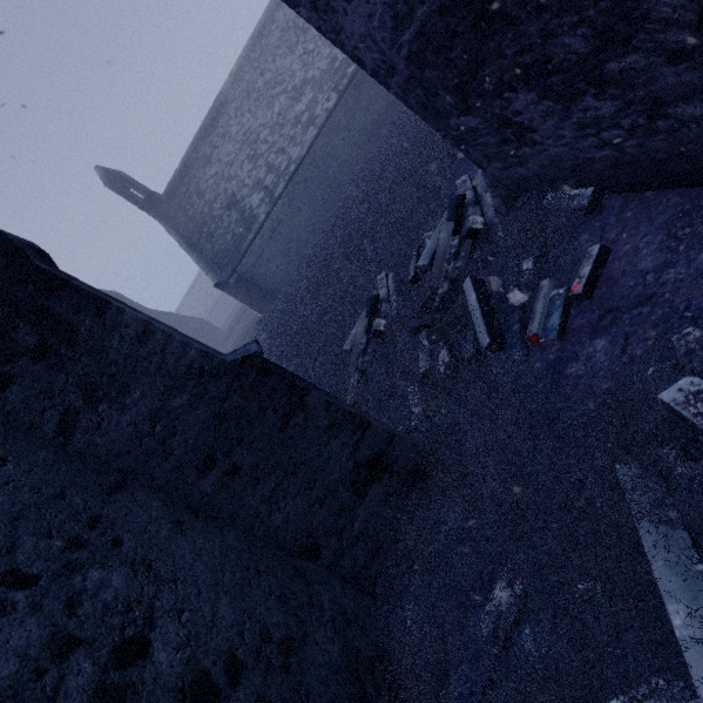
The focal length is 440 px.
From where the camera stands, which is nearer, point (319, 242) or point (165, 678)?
point (165, 678)

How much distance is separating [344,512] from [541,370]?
1973 millimetres

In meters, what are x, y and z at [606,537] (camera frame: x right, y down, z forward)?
(1.34, 0.99, 2.41)

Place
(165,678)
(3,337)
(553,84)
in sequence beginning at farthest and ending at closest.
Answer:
1. (553,84)
2. (3,337)
3. (165,678)

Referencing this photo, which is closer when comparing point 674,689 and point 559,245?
point 674,689

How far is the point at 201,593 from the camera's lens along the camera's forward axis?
2652mm

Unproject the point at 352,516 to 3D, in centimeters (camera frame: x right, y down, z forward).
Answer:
(0, 138, 367)

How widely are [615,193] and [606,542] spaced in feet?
11.6

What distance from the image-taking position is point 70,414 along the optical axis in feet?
9.58

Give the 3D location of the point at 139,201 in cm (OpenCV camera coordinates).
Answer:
(-1354, -951, 2734)

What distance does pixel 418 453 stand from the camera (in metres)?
3.84

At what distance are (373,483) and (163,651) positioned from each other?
194 cm

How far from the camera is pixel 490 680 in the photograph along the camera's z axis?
2.76 metres

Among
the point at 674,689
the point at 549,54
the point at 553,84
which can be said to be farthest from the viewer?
the point at 553,84

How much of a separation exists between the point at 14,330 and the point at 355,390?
4284mm

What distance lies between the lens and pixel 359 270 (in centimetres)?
1067

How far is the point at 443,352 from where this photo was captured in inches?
186

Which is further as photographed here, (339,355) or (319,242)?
(319,242)

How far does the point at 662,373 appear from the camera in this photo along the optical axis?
2.64 meters

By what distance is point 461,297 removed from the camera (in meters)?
5.14

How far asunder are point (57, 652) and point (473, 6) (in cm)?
455

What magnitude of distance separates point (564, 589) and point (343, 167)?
937 inches

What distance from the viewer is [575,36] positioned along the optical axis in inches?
114
